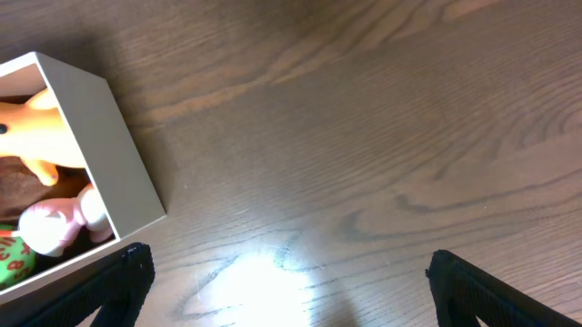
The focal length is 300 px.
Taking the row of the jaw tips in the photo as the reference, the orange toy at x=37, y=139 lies above it.
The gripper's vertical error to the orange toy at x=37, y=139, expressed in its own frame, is 2.9 centimeters down.
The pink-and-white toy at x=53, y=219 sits 30.1 centimeters from the gripper's fingertips.
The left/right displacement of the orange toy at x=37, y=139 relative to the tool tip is 25.2 centimeters to the left.
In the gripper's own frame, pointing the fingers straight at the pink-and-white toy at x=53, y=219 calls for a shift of 23.2 centimeters to the left and 9.9 centimeters down.
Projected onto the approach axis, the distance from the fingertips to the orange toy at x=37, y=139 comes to 20.2 centimeters.
